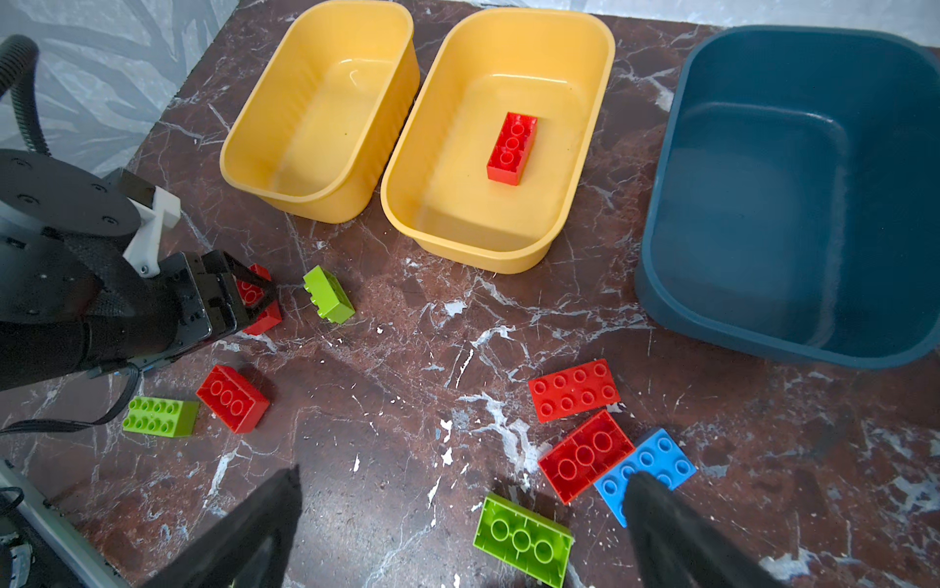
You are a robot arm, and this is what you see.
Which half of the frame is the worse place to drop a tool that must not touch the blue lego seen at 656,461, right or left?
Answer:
right
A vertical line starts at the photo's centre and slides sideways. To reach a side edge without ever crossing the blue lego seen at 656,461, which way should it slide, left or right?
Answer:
left
